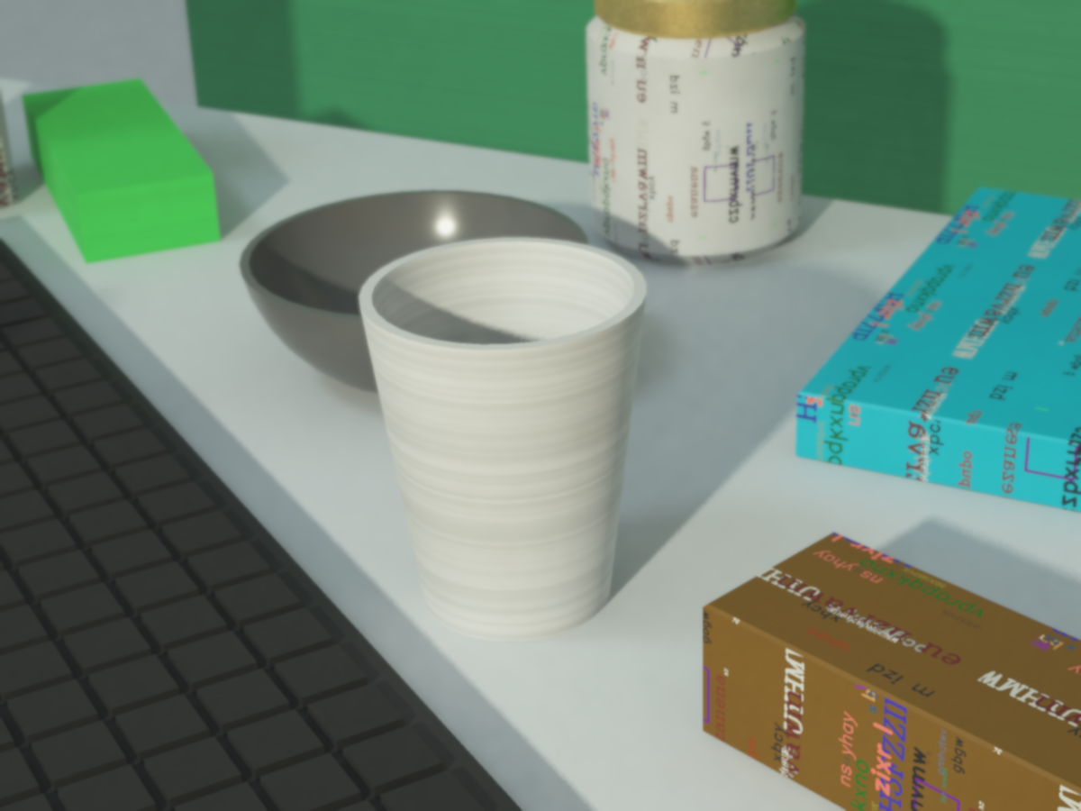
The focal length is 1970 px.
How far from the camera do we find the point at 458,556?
0.48m

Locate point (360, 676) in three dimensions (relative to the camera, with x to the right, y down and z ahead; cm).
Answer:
(-4.1, 6.1, 44.8)

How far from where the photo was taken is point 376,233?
66.6 cm

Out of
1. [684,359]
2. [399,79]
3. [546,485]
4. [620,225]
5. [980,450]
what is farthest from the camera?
[399,79]

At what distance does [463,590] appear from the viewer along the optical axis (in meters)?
0.48

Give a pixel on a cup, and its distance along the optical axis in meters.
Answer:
[508,423], 0.454 meters

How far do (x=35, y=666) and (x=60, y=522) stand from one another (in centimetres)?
7.4

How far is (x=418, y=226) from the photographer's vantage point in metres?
0.67

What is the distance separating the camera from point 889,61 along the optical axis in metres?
0.92

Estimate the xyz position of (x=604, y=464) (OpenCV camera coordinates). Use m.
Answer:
(0.015, 0.014, 0.474)

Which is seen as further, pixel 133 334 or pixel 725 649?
pixel 133 334

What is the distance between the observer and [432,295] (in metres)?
0.50

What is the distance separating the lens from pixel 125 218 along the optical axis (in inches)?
28.55

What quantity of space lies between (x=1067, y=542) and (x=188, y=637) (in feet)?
0.76

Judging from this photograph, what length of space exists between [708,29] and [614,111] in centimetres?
4.6

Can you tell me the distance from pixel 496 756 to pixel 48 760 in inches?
3.89

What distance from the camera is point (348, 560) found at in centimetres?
52.8

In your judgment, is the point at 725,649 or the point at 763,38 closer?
the point at 725,649
